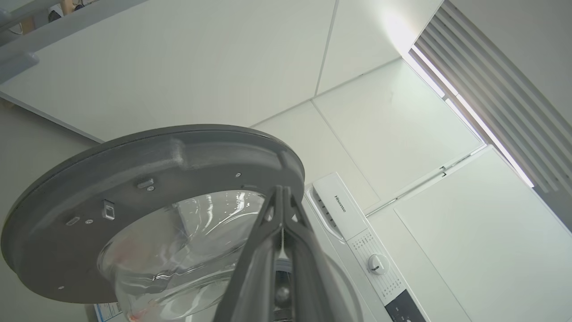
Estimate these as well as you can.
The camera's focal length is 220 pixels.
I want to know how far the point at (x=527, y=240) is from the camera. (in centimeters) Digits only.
89.5
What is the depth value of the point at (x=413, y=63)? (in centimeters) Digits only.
118.3
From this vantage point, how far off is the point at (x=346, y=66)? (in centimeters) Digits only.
105.7
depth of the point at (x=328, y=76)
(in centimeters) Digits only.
107.4
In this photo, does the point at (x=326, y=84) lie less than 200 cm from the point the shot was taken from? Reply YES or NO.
YES
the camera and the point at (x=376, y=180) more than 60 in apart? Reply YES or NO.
NO
